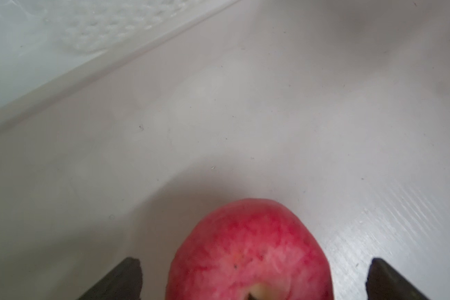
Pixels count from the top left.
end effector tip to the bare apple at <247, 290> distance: 17mm.
